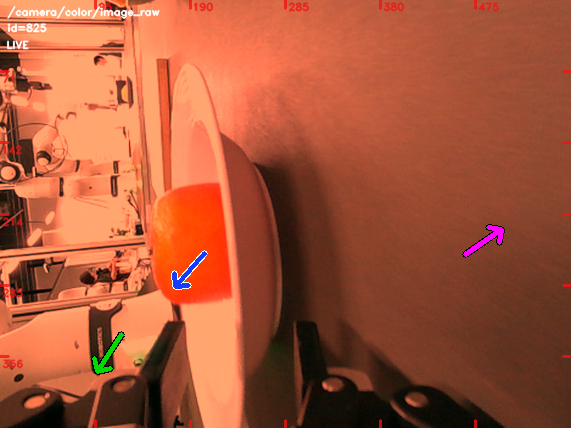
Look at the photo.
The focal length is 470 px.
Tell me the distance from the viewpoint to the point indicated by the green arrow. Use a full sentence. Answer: The depth of the point indicated by the green arrow is 78.6 centimetres.
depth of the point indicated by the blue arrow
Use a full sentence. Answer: The point indicated by the blue arrow appears at a camera distance of 23.0 centimetres.
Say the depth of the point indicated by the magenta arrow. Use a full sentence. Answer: The photo places the point indicated by the magenta arrow at a depth of 9.9 centimetres.
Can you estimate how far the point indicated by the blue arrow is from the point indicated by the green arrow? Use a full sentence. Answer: The point indicated by the green arrow and the point indicated by the blue arrow are 65.6 centimetres apart.
